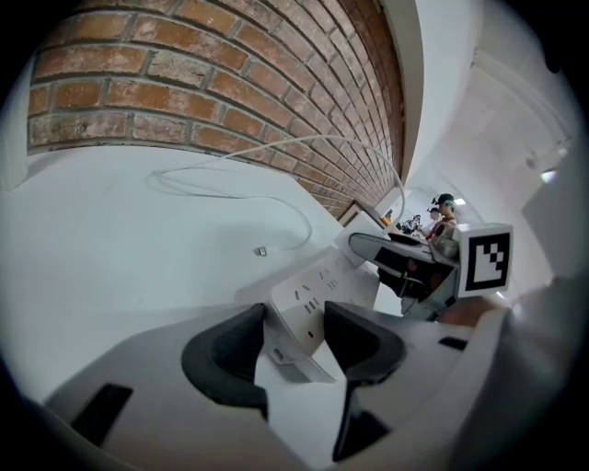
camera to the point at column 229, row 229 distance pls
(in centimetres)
~15.8 centimetres

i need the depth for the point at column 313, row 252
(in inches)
~8.6 inches

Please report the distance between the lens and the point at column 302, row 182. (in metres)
~0.592 metres

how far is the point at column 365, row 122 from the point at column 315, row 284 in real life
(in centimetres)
~76.5 centimetres

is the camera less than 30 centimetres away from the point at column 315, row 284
Yes

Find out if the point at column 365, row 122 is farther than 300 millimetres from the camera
Yes

